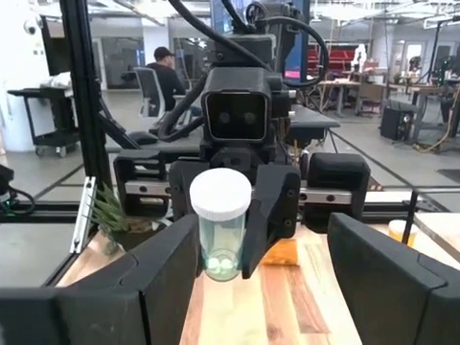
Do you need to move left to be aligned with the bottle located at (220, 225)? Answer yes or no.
yes
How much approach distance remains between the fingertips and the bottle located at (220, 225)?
Around 2.3 cm forward.
